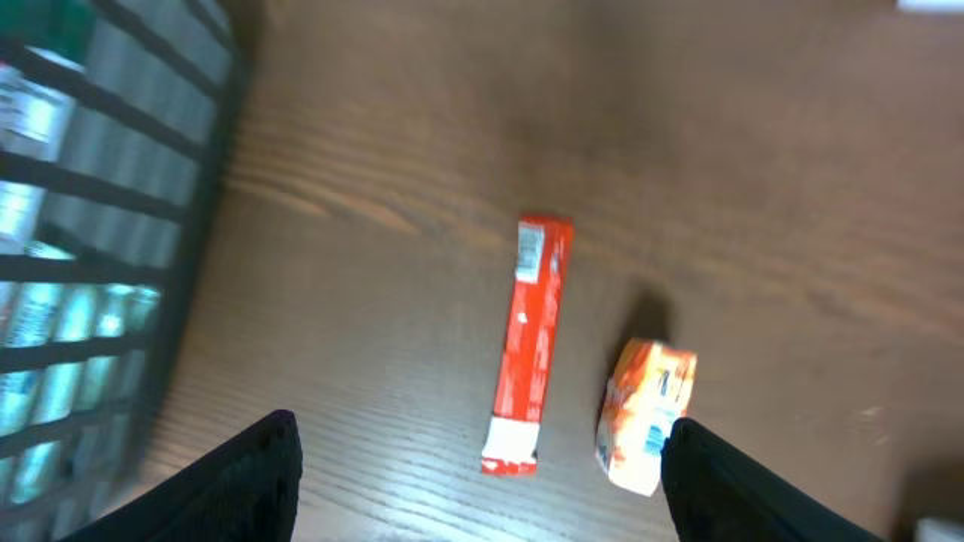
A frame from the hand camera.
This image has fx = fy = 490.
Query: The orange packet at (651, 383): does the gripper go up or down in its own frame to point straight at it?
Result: down
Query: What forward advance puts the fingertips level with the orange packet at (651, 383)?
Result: 0.129 meters
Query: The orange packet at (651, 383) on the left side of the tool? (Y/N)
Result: N
